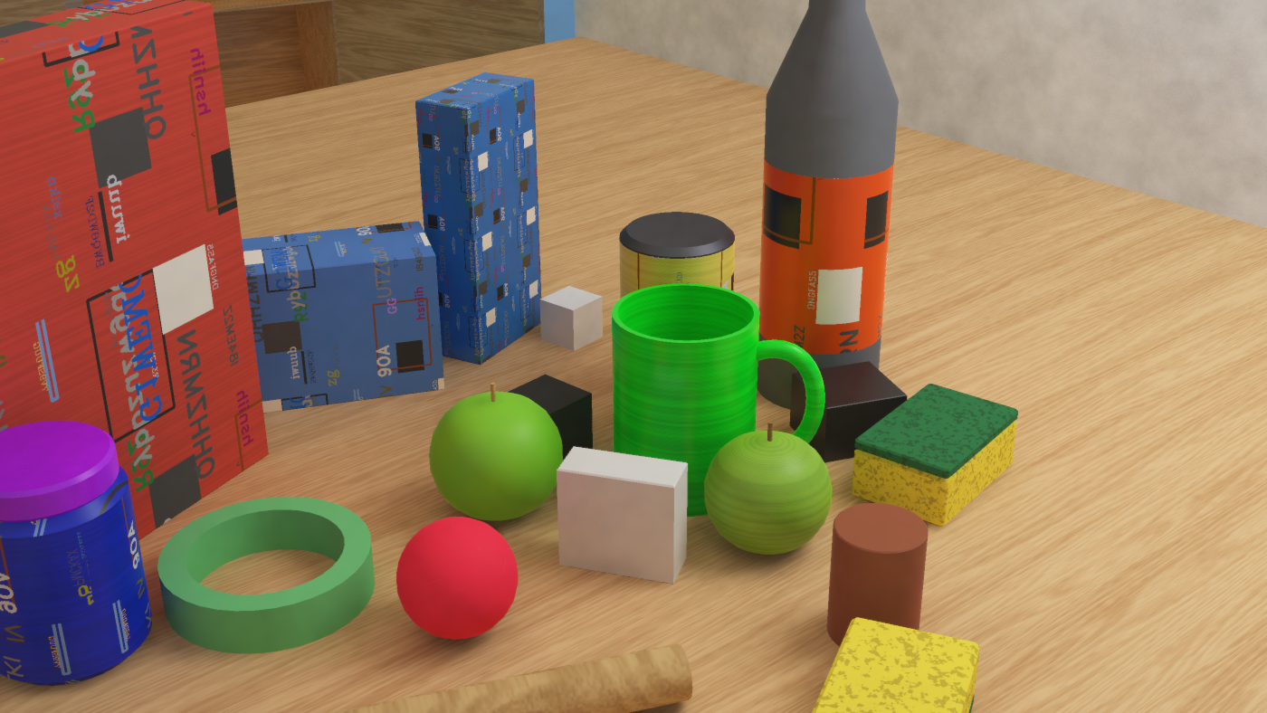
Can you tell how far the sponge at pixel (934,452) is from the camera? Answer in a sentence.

Seen from the camera, the sponge at pixel (934,452) lies at a depth of 31.0 inches.

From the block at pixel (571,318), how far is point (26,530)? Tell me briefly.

Straight-line distance, the block at pixel (571,318) to point (26,530): 16.6 inches.

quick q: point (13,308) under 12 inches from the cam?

No.

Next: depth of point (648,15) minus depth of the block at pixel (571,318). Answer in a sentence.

Along the optical axis, point (648,15) is offset behind the block at pixel (571,318) by 27.9 inches.

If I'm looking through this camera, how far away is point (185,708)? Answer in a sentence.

The photo places point (185,708) at a depth of 25.8 inches.

